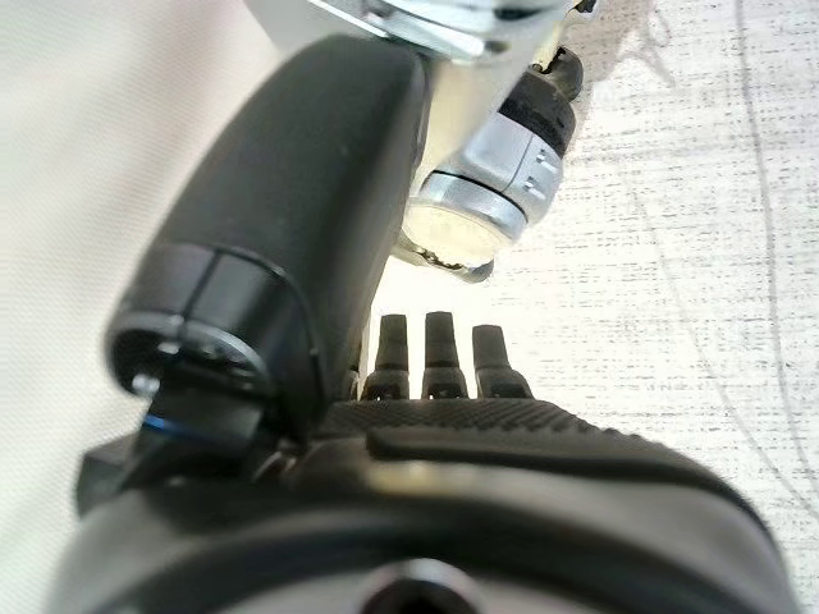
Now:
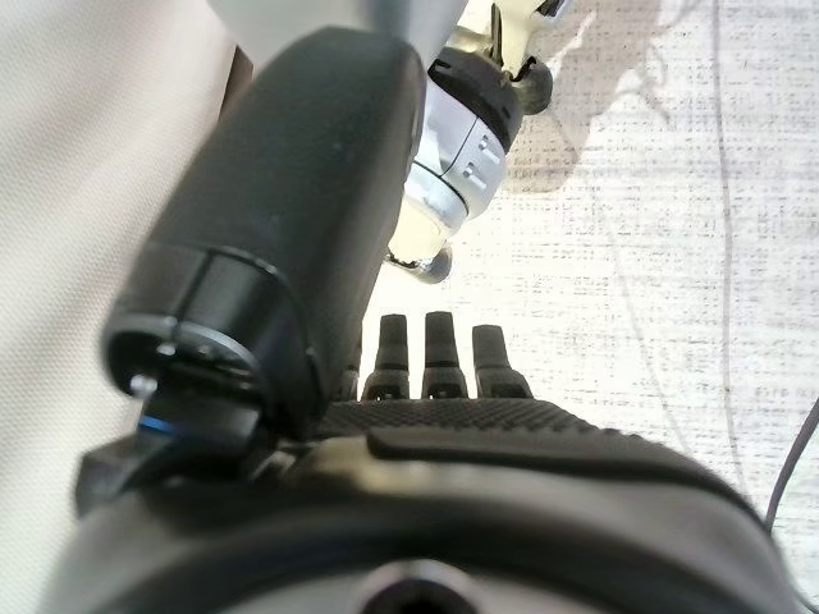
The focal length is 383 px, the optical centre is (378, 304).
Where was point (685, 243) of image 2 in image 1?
[733, 220]
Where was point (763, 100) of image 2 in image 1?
[802, 66]
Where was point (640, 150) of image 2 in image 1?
[679, 129]
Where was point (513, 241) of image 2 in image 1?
[555, 232]
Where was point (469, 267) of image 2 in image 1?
[512, 264]
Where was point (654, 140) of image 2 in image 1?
[693, 117]
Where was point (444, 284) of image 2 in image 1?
[488, 282]
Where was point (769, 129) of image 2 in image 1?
[812, 96]
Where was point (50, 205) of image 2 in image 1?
[138, 253]
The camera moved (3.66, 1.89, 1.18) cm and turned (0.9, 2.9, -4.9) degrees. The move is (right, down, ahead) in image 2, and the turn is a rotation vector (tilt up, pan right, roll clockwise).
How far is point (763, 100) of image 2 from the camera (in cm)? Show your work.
In image 1: (802, 66)
Lens distortion: too large to triangulate
Depth ≈ 50.7 cm
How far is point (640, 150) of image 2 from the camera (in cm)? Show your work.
In image 1: (679, 129)
Lens distortion: small
With the camera's turn undone = (679, 129) rotated by (-0.9, -2.9, 4.9) degrees = (660, 167)
Shift in x = 660 - 640 = 20 px
Pixels from centre = 660 - 378 = 282 px
Depth = (focal length · move right - pixels from centre · move ahead) / shift = (383 · 3.66 - 282 · 1.18) / 20 = (1401.78 - 332.76) / 20 = 1069.02 / 20 = 53.5 cm
